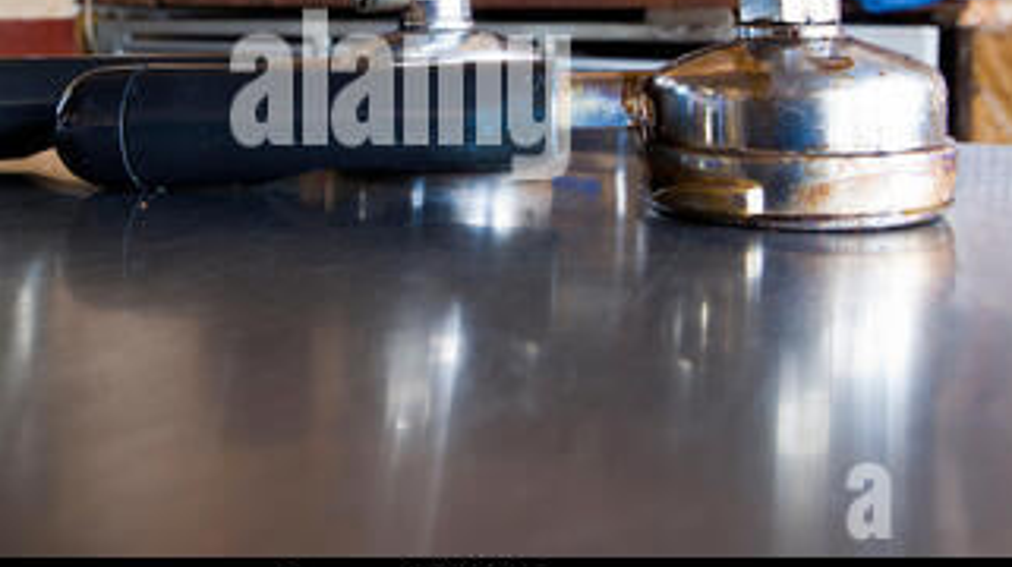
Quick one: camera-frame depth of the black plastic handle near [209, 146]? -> 42 centimetres.
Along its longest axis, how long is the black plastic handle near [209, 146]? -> 12 centimetres.
